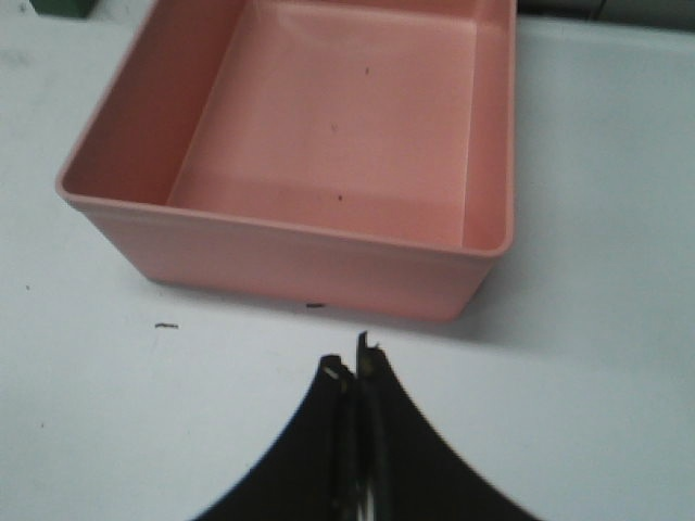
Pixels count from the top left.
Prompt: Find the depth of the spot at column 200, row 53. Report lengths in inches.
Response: 16.8 inches.

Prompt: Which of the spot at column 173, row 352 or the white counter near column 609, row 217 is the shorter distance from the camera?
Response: The spot at column 173, row 352.

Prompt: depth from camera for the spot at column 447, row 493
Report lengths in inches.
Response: 2.6 inches.

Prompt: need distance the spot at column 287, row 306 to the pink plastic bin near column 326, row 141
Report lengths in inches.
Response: 5.7 inches.

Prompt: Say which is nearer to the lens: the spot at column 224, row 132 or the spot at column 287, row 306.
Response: The spot at column 287, row 306.

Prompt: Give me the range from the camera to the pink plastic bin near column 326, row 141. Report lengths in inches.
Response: 16.9 inches.

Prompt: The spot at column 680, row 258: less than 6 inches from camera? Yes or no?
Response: No.

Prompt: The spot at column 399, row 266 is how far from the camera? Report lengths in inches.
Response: 11.2 inches.

